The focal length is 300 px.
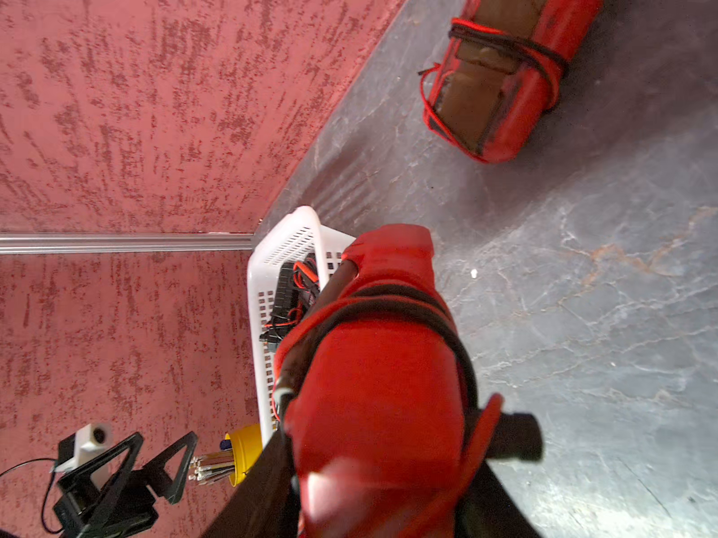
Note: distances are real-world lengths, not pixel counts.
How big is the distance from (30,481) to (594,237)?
0.921 metres

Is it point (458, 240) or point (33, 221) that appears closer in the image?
point (458, 240)

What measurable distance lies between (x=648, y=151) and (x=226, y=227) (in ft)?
2.737

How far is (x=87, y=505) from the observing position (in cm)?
32.7

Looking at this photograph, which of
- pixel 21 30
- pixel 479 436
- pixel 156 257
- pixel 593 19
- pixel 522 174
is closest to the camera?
pixel 479 436

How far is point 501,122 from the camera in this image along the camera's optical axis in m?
0.194

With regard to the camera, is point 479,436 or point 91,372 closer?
point 479,436

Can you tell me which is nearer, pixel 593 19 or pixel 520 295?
pixel 593 19

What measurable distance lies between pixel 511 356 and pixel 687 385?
9.9cm

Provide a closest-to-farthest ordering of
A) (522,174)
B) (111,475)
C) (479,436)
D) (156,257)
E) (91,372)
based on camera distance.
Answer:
1. (479,436)
2. (522,174)
3. (111,475)
4. (91,372)
5. (156,257)

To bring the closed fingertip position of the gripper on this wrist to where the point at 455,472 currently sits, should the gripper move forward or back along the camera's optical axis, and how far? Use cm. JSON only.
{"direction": "back", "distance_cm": 3.5}

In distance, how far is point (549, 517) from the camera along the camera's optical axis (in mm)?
226

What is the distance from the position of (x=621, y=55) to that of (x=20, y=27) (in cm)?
50.5

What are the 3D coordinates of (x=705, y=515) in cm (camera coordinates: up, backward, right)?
(-12.4, -15.8, 18.6)

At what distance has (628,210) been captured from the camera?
0.573 feet

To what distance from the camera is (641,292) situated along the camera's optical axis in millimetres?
172

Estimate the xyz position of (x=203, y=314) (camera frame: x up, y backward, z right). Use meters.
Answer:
(-0.109, -0.792, -0.399)

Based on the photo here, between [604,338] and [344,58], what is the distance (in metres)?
0.411

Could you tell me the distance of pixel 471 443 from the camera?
0.217 ft

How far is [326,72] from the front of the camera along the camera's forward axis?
41.7 cm

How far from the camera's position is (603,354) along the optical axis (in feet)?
0.625

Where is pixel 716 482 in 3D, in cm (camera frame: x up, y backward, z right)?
(-10.4, -15.4, 18.8)

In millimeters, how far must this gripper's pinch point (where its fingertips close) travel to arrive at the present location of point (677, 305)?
186

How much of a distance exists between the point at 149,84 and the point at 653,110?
0.495 metres

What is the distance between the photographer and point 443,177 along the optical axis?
28.7 centimetres

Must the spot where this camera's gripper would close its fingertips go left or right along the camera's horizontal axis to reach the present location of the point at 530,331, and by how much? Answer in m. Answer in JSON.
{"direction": "right", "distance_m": 0.128}

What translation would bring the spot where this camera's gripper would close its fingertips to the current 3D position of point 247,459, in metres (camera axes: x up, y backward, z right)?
(-0.296, -0.504, -0.218)
